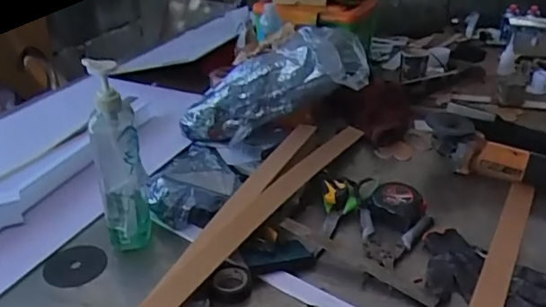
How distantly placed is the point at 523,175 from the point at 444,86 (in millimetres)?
434

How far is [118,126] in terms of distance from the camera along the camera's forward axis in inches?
28.98

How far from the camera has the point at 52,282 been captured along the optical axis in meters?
0.75

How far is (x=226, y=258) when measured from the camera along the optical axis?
0.77m

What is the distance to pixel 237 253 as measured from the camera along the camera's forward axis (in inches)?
30.36

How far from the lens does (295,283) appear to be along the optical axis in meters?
0.74

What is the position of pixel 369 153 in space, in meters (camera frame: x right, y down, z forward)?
(0.197, -0.001, 1.084)

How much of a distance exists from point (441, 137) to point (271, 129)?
1.111 feet

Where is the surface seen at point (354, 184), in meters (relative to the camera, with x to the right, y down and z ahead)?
(0.139, 0.053, 0.907)

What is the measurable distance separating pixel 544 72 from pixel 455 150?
538mm

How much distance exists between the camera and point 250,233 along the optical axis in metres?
0.80

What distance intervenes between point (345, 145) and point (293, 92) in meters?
0.18

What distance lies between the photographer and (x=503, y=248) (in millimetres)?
885

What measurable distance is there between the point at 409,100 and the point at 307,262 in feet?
1.92

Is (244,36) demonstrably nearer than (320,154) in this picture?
No

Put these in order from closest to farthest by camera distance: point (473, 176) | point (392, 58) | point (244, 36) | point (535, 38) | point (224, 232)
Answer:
point (224, 232)
point (473, 176)
point (244, 36)
point (392, 58)
point (535, 38)

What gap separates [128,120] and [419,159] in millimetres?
563

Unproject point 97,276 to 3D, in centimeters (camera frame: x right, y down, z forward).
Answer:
(-25.0, 17.5, 75.5)

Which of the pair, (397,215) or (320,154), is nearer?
(397,215)

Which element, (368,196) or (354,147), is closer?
(368,196)

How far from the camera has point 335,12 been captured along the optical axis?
1.37m

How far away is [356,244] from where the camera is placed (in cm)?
81.3

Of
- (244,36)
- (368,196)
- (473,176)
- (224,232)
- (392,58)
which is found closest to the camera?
(224,232)
